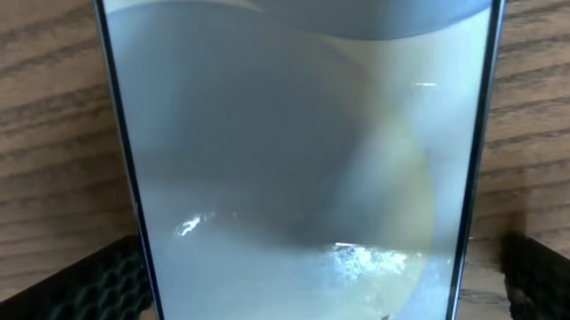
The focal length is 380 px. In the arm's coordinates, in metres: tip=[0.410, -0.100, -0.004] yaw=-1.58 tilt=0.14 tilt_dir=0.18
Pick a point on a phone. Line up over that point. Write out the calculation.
Phone: pixel (301, 28)
Going straight down, the gripper lands at: (315, 258)
Offset right in the image ≈ -0.004 m
Offset up in the image ≈ 0.057 m
Image right, in the arm's axes = (cos(yaw), sin(yaw)) = (cos(-1.58), sin(-1.58)) = (-0.009, -1.000)
Image up, in the arm's axes = (-sin(yaw), cos(yaw)) = (1.000, -0.009)
Move = offset right × image right + offset up × image up = -0.004 × (-0.009, -1.000) + 0.057 × (1.000, -0.009) = (0.057, 0.003) m
Target = tip + move = (0.410, -0.100) + (0.057, 0.003) = (0.467, -0.097) m
Distance to move = √(0.057² + 0.003²) = 0.057 m
Already lined up (within 0.02 m)? 0.057 ≥ 0.02, so no
